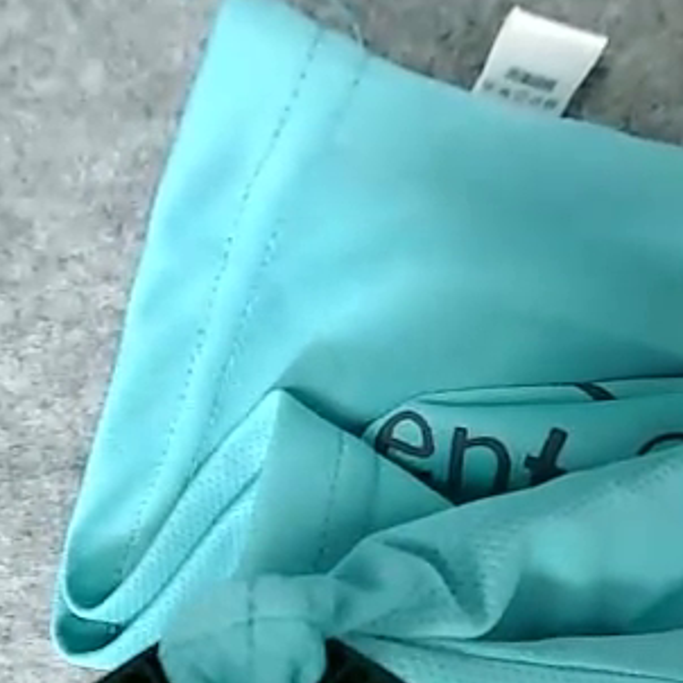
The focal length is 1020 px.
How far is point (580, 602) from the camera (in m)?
0.172
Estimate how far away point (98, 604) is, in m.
0.199
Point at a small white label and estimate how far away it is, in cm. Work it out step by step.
Pixel: (534, 59)
Opposite edges: (492, 49), (584, 79)
Span in pixels = sqrt((584 - 492)**2 + (79 - 49)**2) = 97 px
Real span ~ 1.3 cm
Distance from the camera = focal length * real span / span in pixels = 1020 * 1.3 / 97 = 13.7 cm
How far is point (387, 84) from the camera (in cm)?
13.3
